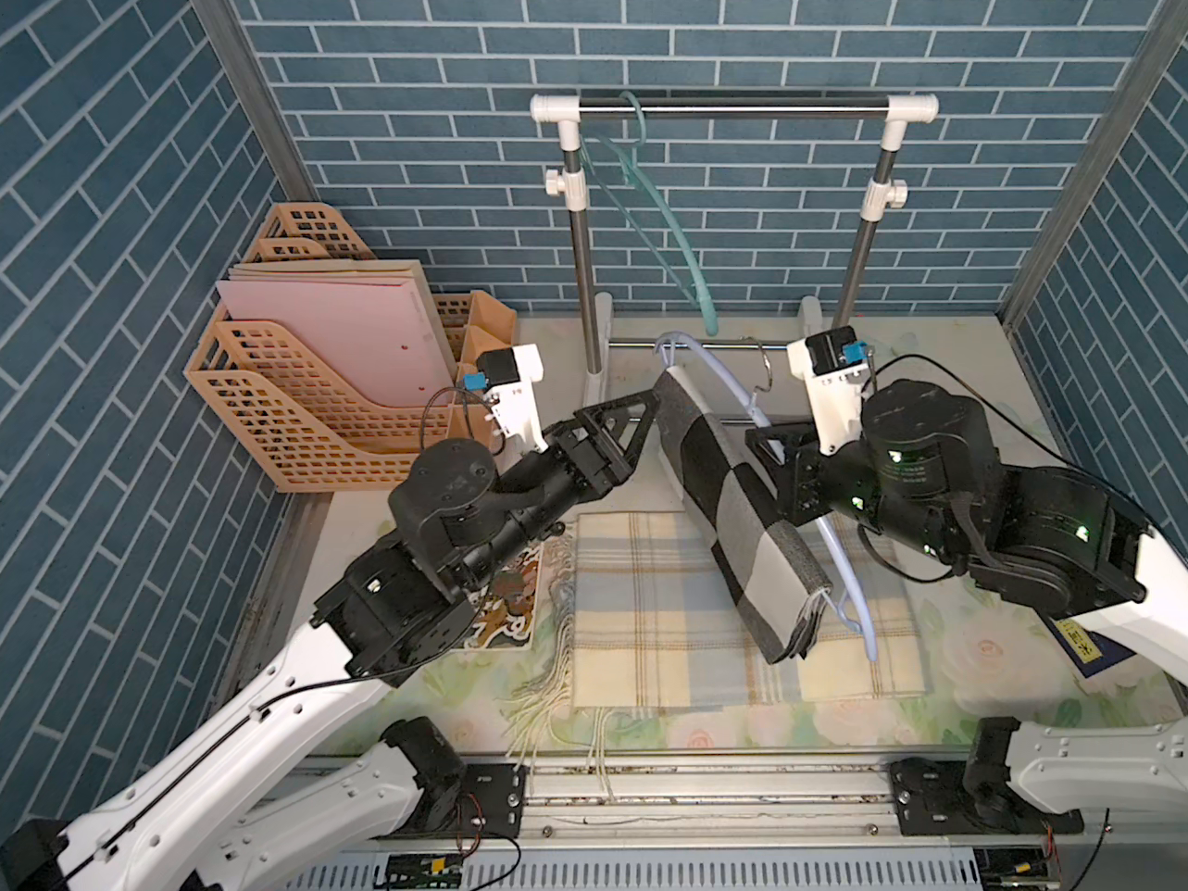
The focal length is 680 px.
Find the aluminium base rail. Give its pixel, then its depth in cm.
(624, 824), 74.4 cm
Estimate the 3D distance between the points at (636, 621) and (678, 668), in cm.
7.7
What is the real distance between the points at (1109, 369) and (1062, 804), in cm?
64.0
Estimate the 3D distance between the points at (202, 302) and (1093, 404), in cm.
125.7
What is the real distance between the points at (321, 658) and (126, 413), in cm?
45.8
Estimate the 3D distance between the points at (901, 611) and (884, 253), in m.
0.591
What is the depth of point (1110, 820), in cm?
72.8
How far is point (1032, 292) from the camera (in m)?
1.213
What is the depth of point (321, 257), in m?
0.970
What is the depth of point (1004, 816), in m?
0.646
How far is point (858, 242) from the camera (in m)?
0.876
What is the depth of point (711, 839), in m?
0.741
